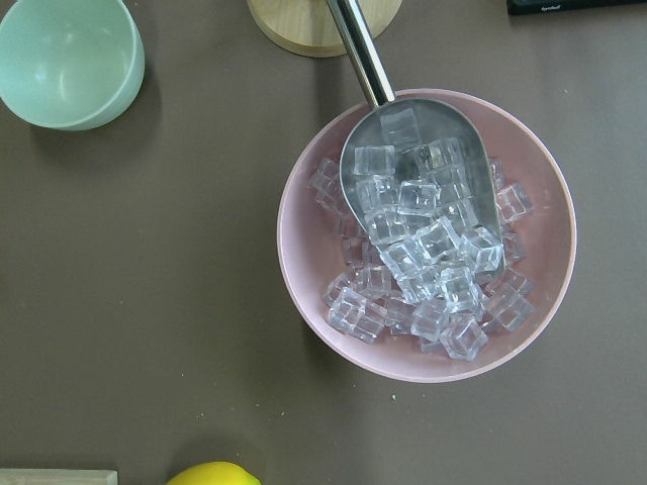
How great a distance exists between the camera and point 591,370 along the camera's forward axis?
38.6 cm

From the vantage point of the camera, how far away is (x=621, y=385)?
38.3cm

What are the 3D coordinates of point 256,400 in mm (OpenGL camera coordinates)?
(-61, -141, -413)

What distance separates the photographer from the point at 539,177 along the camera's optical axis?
328 millimetres

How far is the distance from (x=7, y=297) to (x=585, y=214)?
53.4cm

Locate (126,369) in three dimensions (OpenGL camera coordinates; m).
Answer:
(-0.181, -0.118, -0.428)

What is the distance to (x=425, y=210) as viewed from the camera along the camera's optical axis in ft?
1.06

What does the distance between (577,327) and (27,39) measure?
548 millimetres

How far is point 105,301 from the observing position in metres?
0.44

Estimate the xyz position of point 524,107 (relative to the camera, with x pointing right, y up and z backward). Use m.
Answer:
(0.175, 0.117, -0.411)

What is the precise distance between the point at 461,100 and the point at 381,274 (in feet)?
0.45

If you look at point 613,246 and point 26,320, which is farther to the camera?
point 26,320

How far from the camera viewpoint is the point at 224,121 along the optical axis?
0.44 metres

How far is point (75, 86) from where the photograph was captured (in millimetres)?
447

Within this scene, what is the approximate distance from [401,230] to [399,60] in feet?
0.62

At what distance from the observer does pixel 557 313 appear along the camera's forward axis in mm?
393

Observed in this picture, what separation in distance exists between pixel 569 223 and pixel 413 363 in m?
0.14

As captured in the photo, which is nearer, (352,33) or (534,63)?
(352,33)

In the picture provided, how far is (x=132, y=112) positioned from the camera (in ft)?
1.48

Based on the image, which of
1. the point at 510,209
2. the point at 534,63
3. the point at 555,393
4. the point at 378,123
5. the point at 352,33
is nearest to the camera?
the point at 352,33

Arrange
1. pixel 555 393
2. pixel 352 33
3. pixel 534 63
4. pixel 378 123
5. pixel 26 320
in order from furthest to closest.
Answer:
pixel 26 320
pixel 534 63
pixel 555 393
pixel 378 123
pixel 352 33

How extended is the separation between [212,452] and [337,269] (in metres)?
0.20
